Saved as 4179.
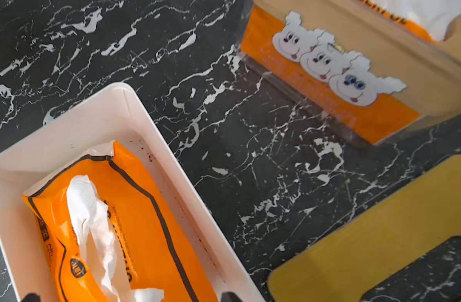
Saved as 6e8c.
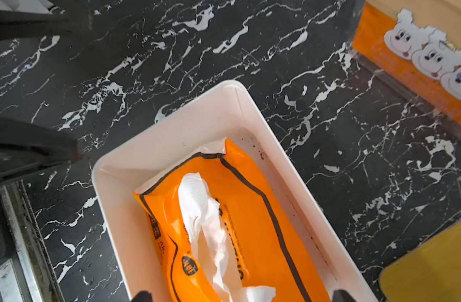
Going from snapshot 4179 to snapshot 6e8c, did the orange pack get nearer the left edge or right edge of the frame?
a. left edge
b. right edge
b. right edge

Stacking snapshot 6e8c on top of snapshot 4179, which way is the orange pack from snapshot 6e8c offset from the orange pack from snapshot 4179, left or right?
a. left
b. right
b. right

